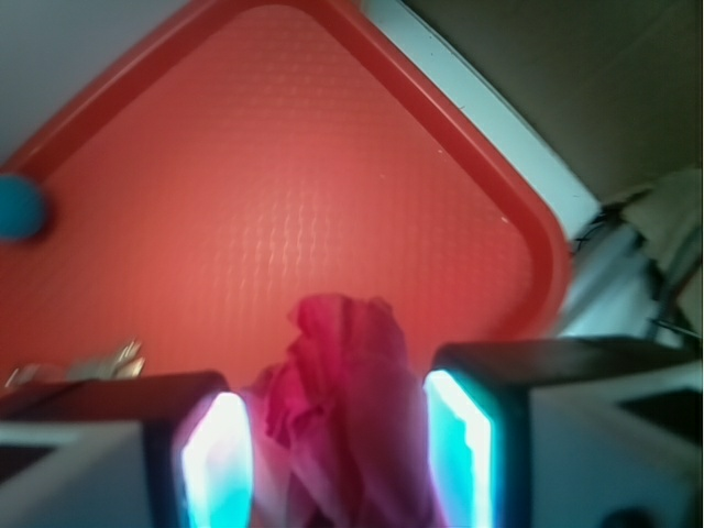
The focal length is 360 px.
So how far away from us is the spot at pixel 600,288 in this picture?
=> 8.9 in
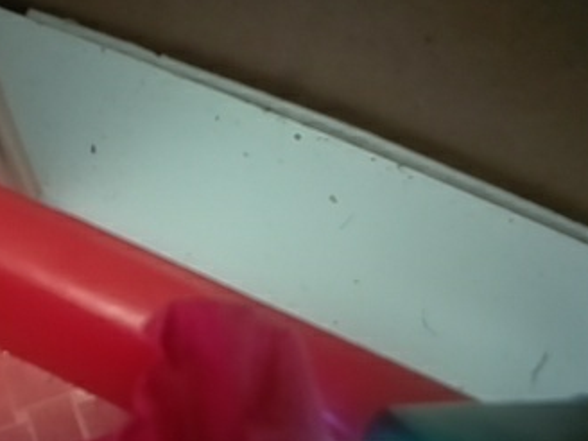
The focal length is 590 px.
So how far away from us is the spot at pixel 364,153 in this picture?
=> 4.4 in
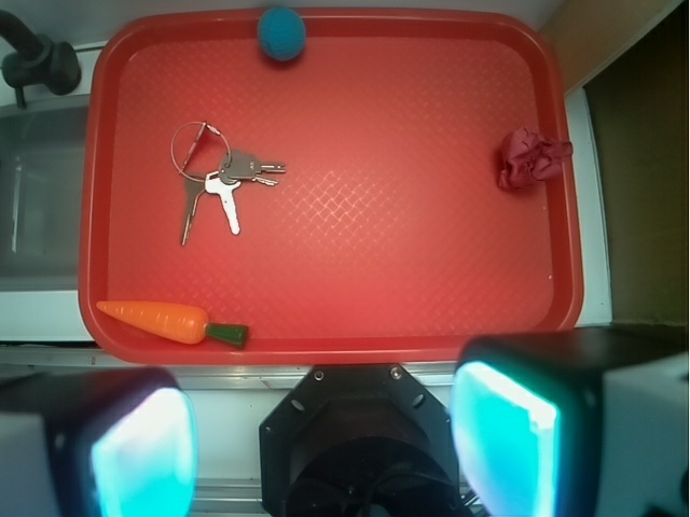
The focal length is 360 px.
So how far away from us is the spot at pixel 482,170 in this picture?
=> 12.1 in
